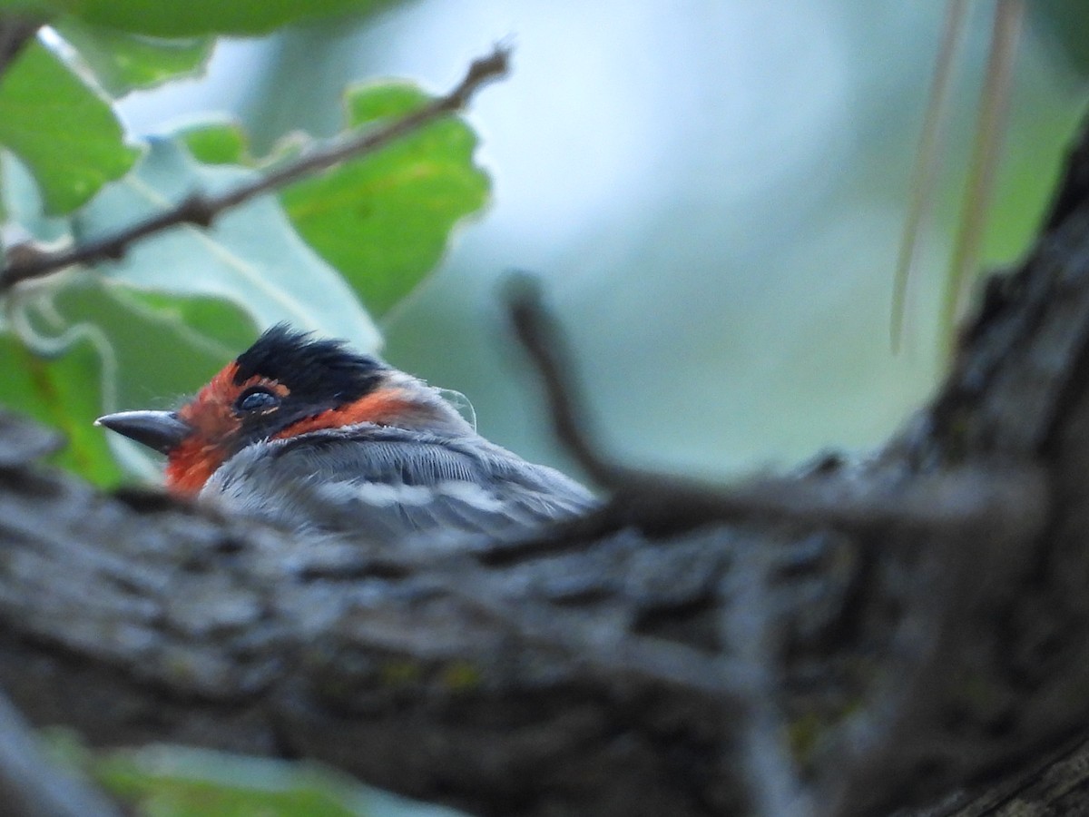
As far as I can tell, the bird is 27.6 centimeters from the camera.
As far as I can tell, the green leaf at (223, 251) is 23.9 centimeters from the camera.
As far as I can tell, the spot at (64, 663) is 17.6 centimeters from the camera.
As far as I can tell, the spot at (954, 567) is 14.8 centimeters from the camera.
As far as I can tell, the spot at (326, 383) is 32.4 centimeters from the camera.
As far as I can tell, the spot at (451, 692) is 17.5 centimeters from the camera.
